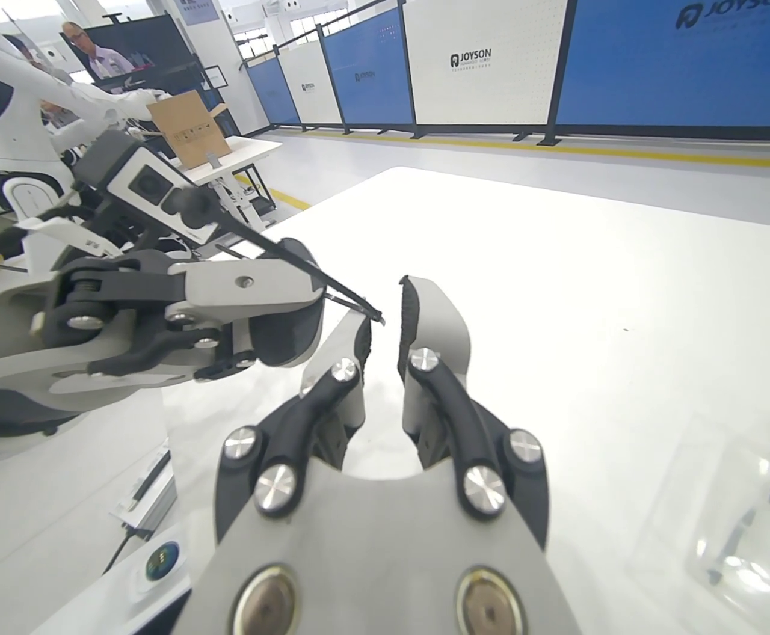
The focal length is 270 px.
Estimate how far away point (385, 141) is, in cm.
289.7
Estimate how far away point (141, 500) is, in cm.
84.1
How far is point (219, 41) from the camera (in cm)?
373.8
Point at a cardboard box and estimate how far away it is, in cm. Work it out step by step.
Position in the image: (188, 130)
Edge pixels: (167, 141), (211, 116)
Size in pixels = √((211 − 167)² + (141 − 116)²) = 51 px
Actual size ≈ 23.0 cm
Depth = focal length × actual size ÷ size in pixels = 270 × 23.0 ÷ 51 = 121.8 cm
